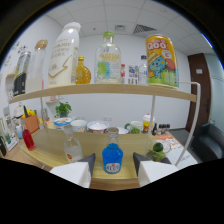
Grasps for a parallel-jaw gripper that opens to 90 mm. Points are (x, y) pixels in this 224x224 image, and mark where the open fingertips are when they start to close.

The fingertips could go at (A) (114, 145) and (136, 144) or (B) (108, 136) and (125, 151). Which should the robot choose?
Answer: B

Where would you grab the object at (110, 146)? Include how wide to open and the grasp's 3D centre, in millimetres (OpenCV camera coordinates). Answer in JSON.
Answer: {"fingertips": [[101, 145], [124, 146]], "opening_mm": 41, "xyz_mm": [2, 59, 144]}

